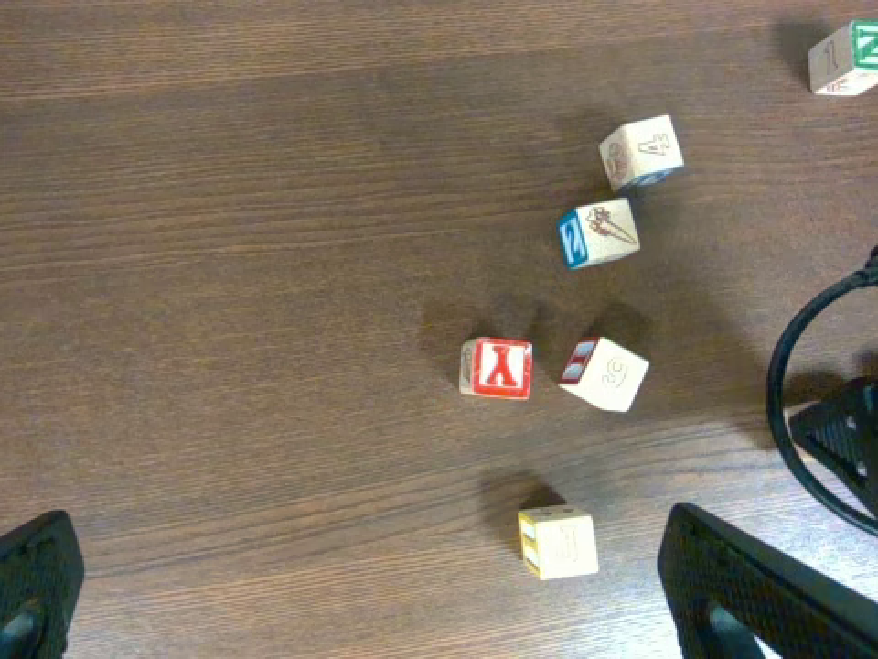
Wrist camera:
### Depth to the red-faced cube at (496, 357), please. (in inches) Format: JSON
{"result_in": 12.3}

### What's the minimum gripper opening that fits around the pale block at (606, 372), in inches? Format: JSON
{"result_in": 1.5}

### Range to the pale block at (606, 372), in inches? Format: JSON
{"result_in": 12.4}

